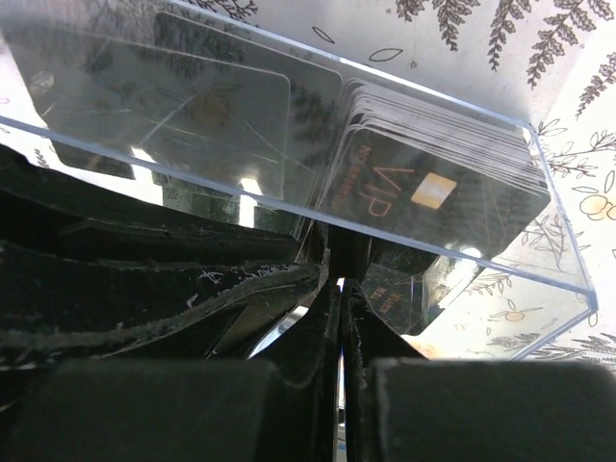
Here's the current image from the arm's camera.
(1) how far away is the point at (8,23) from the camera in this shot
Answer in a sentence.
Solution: The distance from the camera to the point at (8,23) is 5.1 inches.
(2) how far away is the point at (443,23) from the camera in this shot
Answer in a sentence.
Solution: The distance from the camera to the point at (443,23) is 4.2 inches.
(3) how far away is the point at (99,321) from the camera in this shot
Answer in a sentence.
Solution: The distance from the camera to the point at (99,321) is 2.5 inches.
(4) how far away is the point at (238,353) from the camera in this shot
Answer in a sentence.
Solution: The distance from the camera to the point at (238,353) is 4.7 inches.
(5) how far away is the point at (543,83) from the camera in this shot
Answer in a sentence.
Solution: The distance from the camera to the point at (543,83) is 4.4 inches.
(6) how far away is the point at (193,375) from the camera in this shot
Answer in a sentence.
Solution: The distance from the camera to the point at (193,375) is 1.3 inches.
